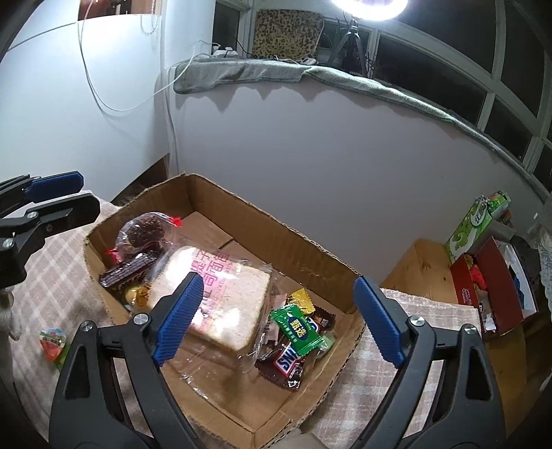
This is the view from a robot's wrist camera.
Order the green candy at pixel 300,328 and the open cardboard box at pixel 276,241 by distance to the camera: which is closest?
The closer one is the green candy.

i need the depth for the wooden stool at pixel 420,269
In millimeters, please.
570 millimeters, roughly.

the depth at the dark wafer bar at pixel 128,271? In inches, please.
Roughly 6 inches from the viewpoint.

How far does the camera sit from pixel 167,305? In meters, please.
Looks like 0.08 meters.

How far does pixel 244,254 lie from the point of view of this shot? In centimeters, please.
Pixel 244,254 sits about 25 centimeters away.

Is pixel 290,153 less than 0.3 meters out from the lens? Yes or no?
no

